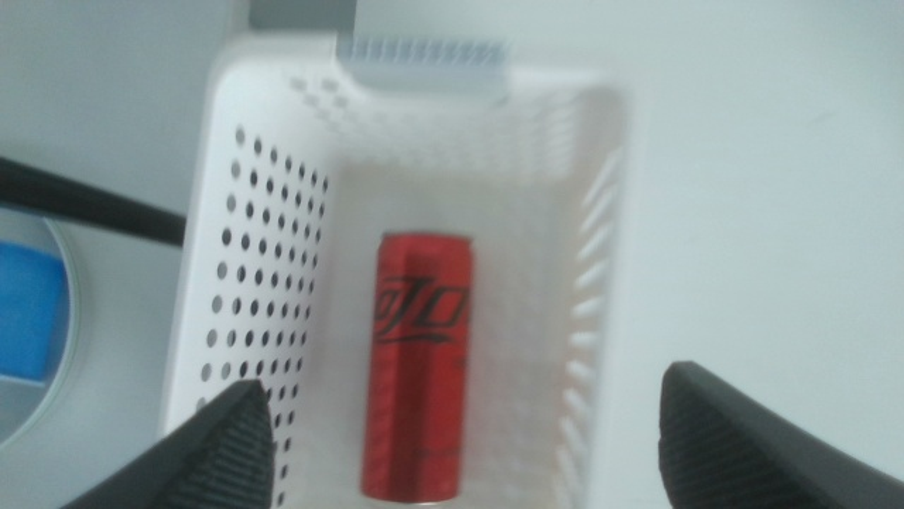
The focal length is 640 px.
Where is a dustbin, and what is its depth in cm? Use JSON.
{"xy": [256, 255], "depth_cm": 29.9}
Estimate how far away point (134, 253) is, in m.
0.424
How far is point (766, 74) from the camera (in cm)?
37.3
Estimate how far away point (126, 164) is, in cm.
43.1
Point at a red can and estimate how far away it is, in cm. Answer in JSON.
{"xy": [420, 369], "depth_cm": 31.6}
